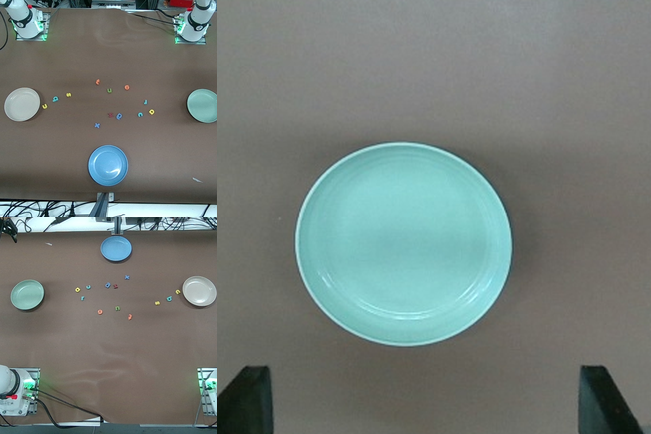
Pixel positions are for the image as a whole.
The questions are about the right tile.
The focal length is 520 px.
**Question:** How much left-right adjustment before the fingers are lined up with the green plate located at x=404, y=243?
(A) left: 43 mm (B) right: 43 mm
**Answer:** A

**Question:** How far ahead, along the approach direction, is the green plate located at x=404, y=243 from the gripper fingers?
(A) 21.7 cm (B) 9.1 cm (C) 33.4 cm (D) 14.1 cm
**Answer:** C

